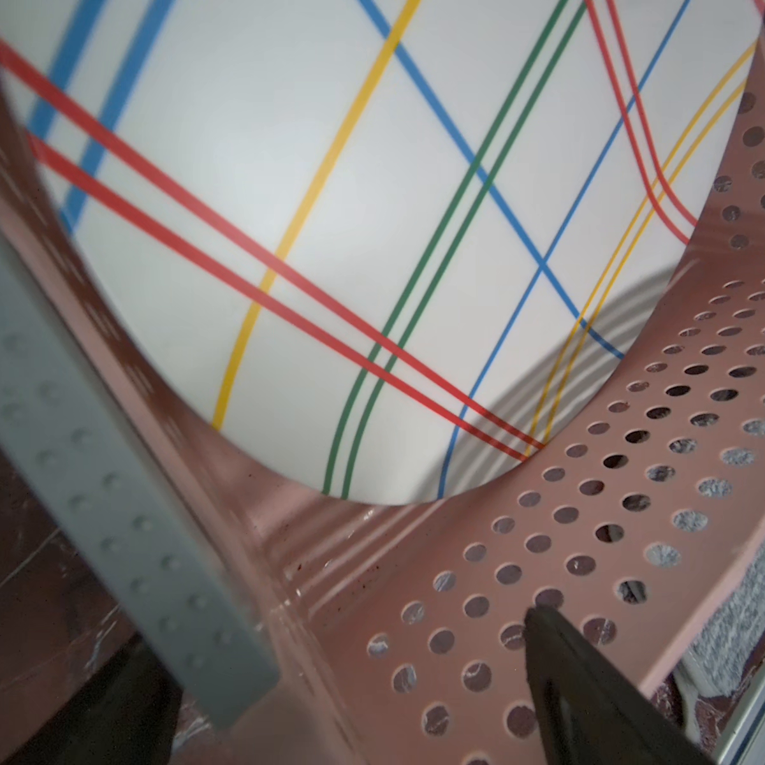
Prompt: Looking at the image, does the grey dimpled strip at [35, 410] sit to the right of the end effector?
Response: Nope

